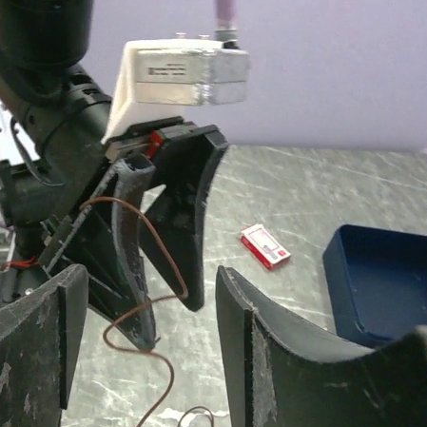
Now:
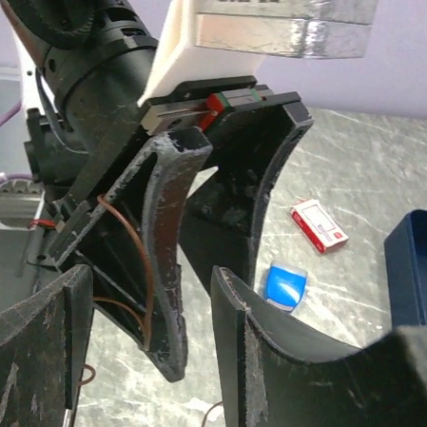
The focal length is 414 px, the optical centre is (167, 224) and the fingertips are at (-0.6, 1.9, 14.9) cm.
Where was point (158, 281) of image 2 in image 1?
[127, 269]
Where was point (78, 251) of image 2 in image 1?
[64, 256]
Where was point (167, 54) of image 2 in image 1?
[119, 108]
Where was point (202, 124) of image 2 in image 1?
[148, 152]
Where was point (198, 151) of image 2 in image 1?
[145, 170]
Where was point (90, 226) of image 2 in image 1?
[73, 234]
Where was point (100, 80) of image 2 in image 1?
[70, 128]
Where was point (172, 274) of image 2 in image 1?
[137, 263]
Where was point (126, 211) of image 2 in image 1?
[99, 219]
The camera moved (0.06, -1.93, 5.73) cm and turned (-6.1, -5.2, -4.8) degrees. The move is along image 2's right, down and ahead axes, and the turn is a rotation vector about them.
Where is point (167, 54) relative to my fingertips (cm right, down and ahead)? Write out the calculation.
Match in image 1: (119, 108)
Lens distortion: small
Corrected for the turn = (119, 108) rotated by (6.1, 5.2, 4.8) degrees = (168, 57)
Shift in y = 57 - 54 = 3 px, too small to triangulate
Depth by eye ≈ 13.5 cm
Right of the camera = (x - centre x) * depth / focal length = (167 - 167) * 13.5 / 414 = 0.0 cm
Down from the camera = (y - centre y) * depth / focal length = (54 - 224) * 13.5 / 414 = -5.5 cm
From the fingertips = (right, down, depth) - fingertips = (0.0, -5.5, 13.5) - (-0.6, 1.9, 14.9) = (0.6, -7.4, -1.4) cm
Is that point where the fingertips would close? no
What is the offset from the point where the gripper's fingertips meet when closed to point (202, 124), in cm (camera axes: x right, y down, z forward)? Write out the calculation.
Match in image 1: (148, 152)
Lens distortion: too large to triangulate
Depth by eye ≈ 16.1 cm
Right of the camera = (x - centre x) * depth / focal length = (202 - 167) * 16.1 / 414 = 1.4 cm
Down from the camera = (y - centre y) * depth / focal length = (124 - 224) * 16.1 / 414 = -3.9 cm
From the fingertips = (right, down, depth) - fingertips = (1.4, -3.9, 16.1) - (-0.6, 1.9, 14.9) = (2.0, -5.8, 1.2) cm
Is that point where the fingertips would close? no
